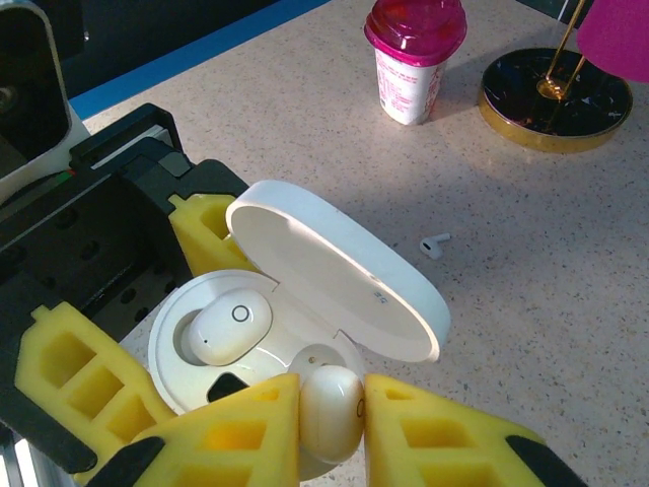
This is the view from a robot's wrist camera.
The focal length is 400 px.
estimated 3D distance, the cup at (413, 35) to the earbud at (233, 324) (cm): 36
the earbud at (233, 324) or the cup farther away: cup
